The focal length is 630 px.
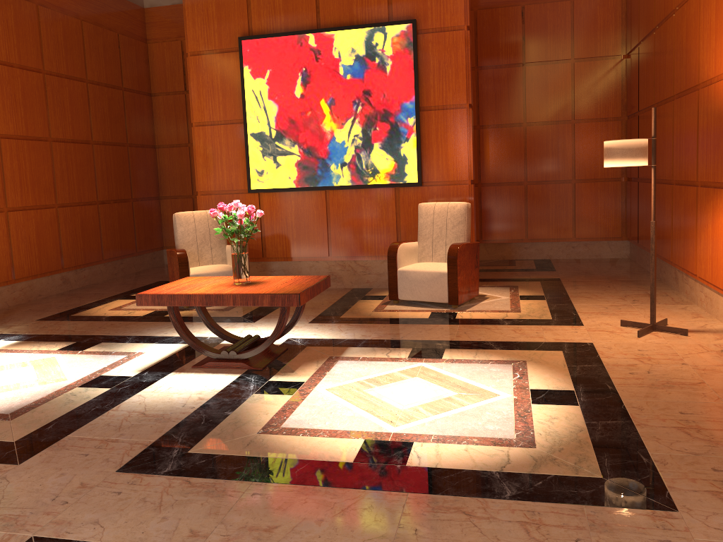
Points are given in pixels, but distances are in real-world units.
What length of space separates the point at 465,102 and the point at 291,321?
3.31 m

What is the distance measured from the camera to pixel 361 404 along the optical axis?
3.47 meters

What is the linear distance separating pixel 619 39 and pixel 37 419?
7.89m

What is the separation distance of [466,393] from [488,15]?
644cm

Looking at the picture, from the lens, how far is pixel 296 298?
13.0 feet

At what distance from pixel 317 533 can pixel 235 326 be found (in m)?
3.42

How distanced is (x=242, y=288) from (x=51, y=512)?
198 centimetres

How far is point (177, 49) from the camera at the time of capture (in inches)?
376

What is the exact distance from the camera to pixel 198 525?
2.31 m

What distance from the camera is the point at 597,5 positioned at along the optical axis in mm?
8186

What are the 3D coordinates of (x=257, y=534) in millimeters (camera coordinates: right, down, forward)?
(-371, 1028, 2228)

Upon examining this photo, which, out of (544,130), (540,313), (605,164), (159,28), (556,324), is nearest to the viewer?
(605,164)

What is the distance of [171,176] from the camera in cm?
982

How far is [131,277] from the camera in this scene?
28.7 feet

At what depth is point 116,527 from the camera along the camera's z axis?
232cm

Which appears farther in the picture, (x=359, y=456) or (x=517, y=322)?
(x=517, y=322)

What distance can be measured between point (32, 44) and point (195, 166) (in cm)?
235

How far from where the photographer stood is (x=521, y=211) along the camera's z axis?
8699 millimetres

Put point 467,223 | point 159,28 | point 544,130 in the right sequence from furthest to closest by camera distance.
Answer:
point 159,28
point 544,130
point 467,223

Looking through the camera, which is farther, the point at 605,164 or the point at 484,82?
the point at 484,82

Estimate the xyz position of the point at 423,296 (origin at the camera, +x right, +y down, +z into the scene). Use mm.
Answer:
(592, 481, 5924)

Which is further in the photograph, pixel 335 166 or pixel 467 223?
pixel 335 166

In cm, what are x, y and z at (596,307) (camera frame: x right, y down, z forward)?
(210, 55, 560)
